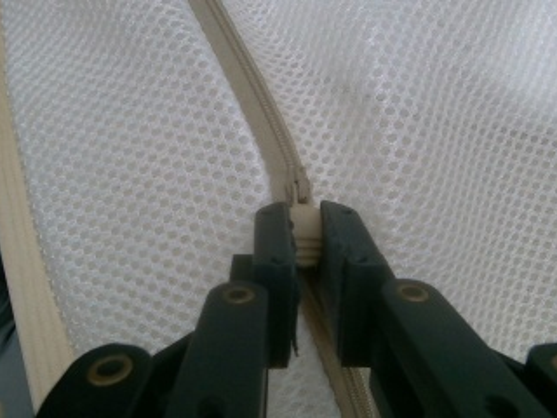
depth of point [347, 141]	115 millimetres.
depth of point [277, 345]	73 millimetres.
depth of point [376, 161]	113 millimetres.
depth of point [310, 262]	92 millimetres.
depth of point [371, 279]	73 millimetres.
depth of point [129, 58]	114 millimetres.
